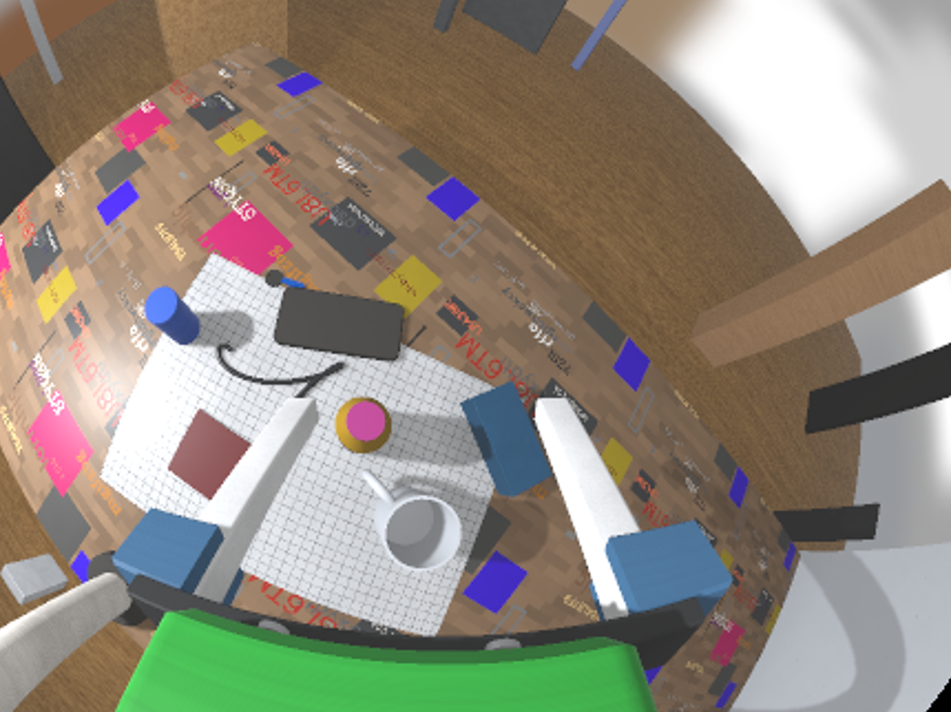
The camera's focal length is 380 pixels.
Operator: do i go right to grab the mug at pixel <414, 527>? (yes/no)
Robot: No
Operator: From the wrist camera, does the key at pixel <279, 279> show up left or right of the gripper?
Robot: left
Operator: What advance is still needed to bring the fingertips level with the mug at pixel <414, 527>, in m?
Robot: 0.160
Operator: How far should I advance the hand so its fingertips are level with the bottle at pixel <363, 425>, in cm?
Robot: 11.7
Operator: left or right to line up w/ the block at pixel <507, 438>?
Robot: right
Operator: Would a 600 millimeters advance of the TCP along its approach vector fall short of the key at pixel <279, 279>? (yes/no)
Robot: No
